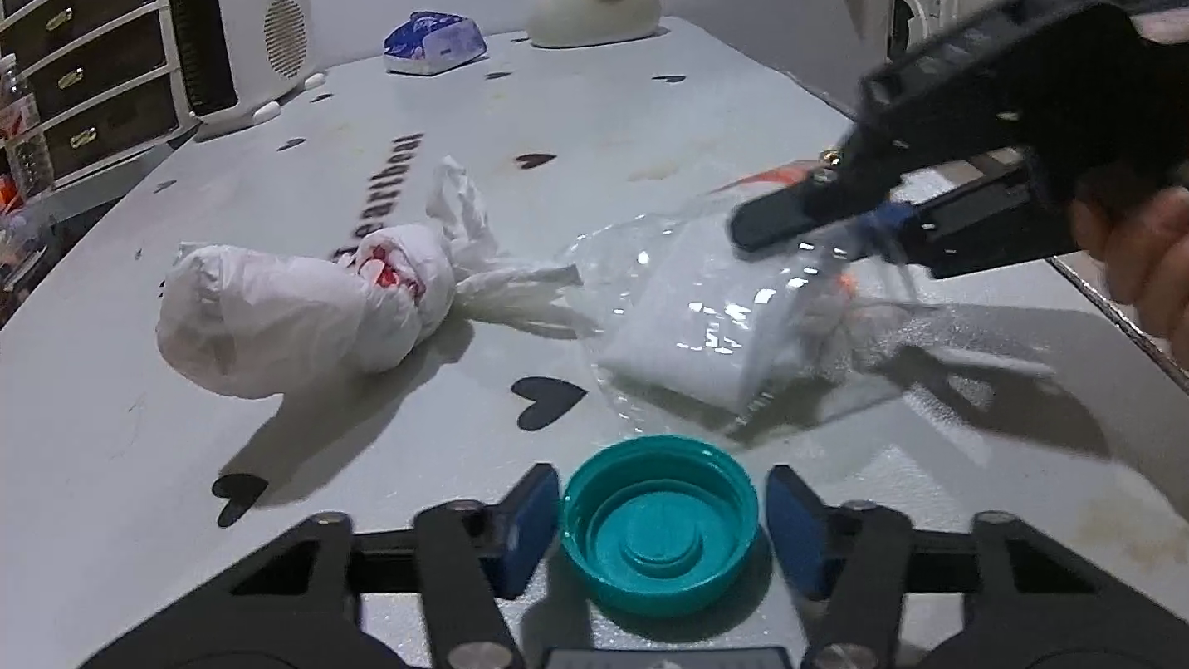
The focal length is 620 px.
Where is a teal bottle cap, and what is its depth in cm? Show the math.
Location: (661, 538)
Edges: (611, 445), (714, 605)
Size in pixels = sqrt((714 - 611)^2 + (605 - 445)^2) = 190 px
True size: about 4.6 cm
Distance from the camera = focal length * true size / size in pixels = 620 * 4.6 / 190 = 15.0 cm
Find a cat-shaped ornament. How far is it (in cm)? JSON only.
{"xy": [594, 2], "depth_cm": 67.8}
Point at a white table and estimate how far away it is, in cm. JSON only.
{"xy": [250, 476], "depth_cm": 18.0}
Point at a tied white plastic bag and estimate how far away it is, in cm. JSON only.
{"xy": [283, 310], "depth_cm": 16.6}
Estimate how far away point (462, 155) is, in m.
0.416
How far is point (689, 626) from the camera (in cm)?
13.9
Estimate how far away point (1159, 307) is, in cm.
13.3
